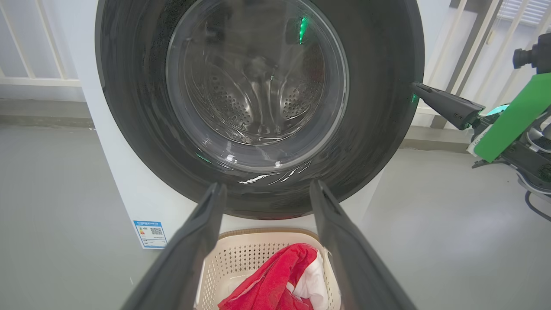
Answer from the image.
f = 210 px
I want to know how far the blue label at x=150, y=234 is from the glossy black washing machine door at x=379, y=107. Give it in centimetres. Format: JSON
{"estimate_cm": 61}
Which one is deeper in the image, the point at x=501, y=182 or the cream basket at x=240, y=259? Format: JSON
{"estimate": "point at x=501, y=182"}
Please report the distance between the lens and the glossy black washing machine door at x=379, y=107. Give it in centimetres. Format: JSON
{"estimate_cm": 34}
